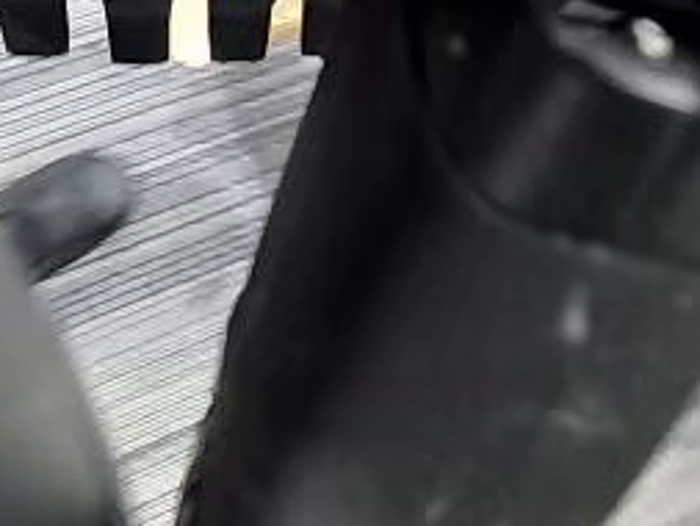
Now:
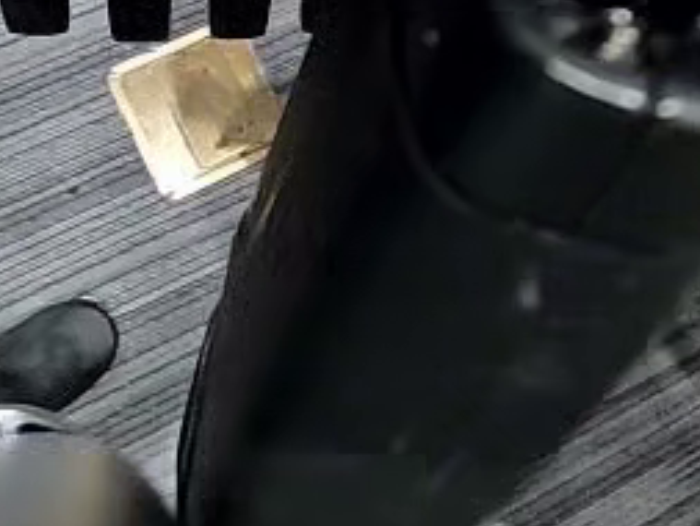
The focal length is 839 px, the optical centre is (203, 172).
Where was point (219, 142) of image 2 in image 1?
hidden
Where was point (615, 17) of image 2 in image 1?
on the gripper
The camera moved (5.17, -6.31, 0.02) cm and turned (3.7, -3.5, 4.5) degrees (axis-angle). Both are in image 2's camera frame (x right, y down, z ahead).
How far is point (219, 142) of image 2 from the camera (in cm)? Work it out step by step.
Same point in image 1: hidden, so can't triangulate
Depth: about 65.3 cm
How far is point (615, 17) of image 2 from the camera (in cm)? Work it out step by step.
Same point in image 1: it moves with the camera, so can't triangulate
Depth: about 5.1 cm
